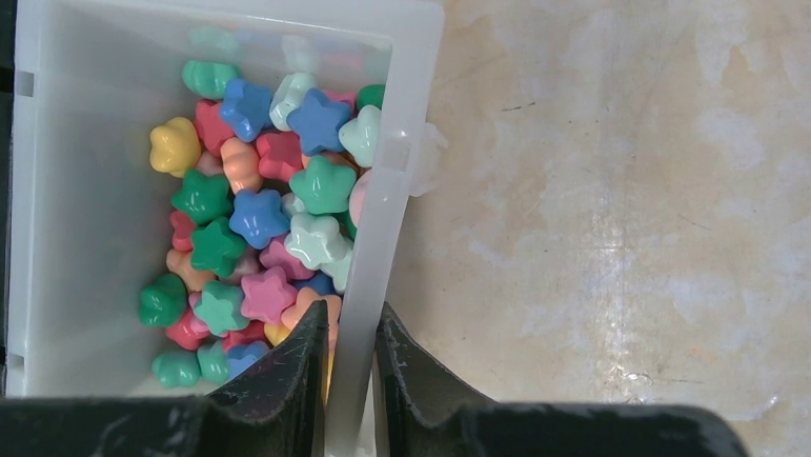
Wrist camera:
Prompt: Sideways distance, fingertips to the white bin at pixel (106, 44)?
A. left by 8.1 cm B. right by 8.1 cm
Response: A.

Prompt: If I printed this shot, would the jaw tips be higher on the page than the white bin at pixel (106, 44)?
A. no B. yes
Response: A.

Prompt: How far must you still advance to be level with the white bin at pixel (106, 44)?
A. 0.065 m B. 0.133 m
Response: A.

